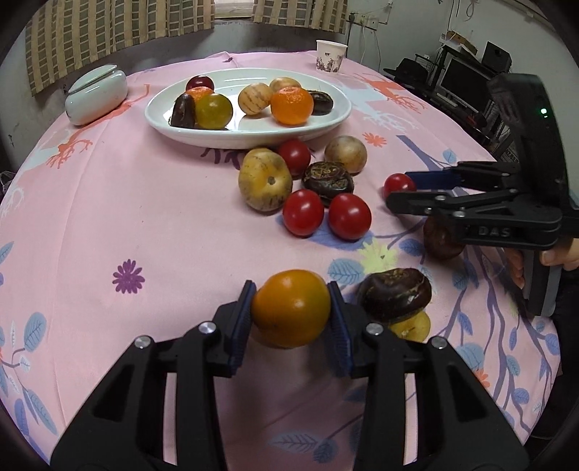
Which one is closer up, the dark brown fruit @ x=396, y=293 or the paper cup @ x=331, y=56? Format: JSON
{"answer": "dark brown fruit"}

width of the orange tomato @ x=291, y=306? In millimeters, please. No need to be exact. Format: JSON
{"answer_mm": 37}

Could you figure out which of the orange tomato @ x=291, y=306 and the white oval plate @ x=250, y=137 is farther away? Format: JSON
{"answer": "white oval plate"}

